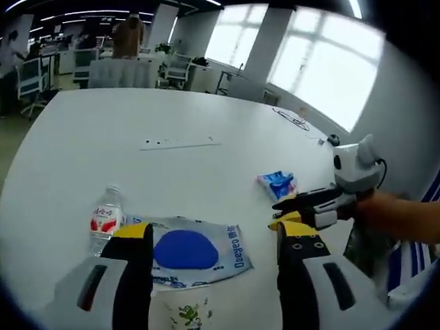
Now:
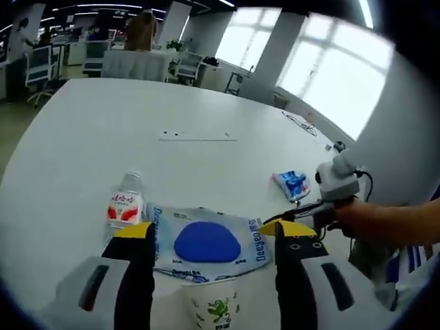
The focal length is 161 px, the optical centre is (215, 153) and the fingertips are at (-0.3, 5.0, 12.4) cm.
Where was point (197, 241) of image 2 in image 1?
[175, 248]
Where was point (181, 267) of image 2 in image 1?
[159, 273]
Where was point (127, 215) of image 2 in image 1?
[107, 226]
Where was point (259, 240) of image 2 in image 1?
[237, 247]
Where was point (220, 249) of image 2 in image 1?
[197, 256]
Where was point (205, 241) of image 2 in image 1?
[182, 248]
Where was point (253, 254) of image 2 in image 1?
[232, 261]
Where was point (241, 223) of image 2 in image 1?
[219, 230]
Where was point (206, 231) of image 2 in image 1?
[184, 239]
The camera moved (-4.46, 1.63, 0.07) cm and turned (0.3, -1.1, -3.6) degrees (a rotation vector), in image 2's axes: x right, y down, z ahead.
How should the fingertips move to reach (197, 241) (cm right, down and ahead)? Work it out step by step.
Same point in image 1: (175, 248)
Lens distortion: too large to triangulate
Estimated depth ≈ 22.8 cm
Right of the camera ≈ -2.8 cm
Down from the camera ≈ 13.9 cm
Offset = (right, down, depth) - fingertips = (-2.8, 13.9, 22.8) - (-0.3, 5.0, 12.4) = (-2.5, 8.9, 10.4) cm
Would the fingertips close on that exact spot? no
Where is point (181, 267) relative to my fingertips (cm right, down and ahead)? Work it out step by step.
Same point in image 1: (159, 273)
Lens distortion: too large to triangulate
Estimated depth ≈ 18.5 cm
Right of the camera ≈ -4.9 cm
Down from the camera ≈ 16.4 cm
Offset = (right, down, depth) - fingertips = (-4.9, 16.4, 18.5) - (-0.3, 5.0, 12.4) = (-4.6, 11.4, 6.1) cm
Would the fingertips close on that exact spot? no
